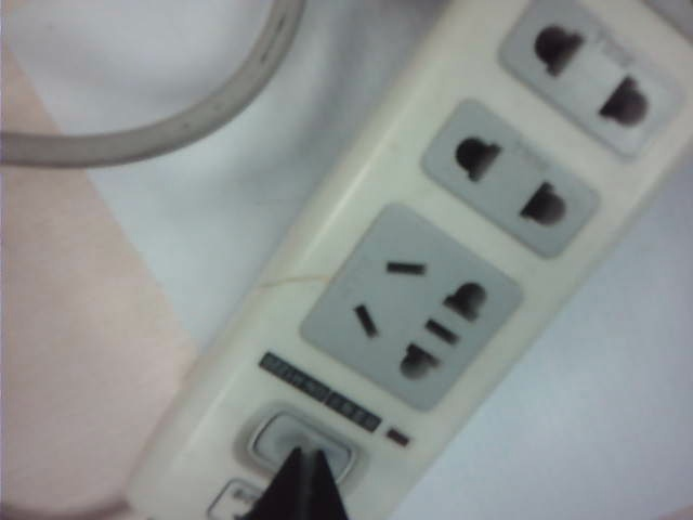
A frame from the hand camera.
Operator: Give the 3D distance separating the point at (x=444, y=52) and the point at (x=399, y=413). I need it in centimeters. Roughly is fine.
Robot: approximately 7 centimeters
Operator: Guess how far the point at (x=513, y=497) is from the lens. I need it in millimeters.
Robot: approximately 155 millimeters
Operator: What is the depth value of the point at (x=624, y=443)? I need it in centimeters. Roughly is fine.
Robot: approximately 15 centimeters
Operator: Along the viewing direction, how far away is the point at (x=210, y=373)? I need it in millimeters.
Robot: approximately 105 millimeters
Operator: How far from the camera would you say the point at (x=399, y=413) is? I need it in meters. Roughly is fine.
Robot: approximately 0.11 meters
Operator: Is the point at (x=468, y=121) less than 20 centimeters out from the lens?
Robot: yes
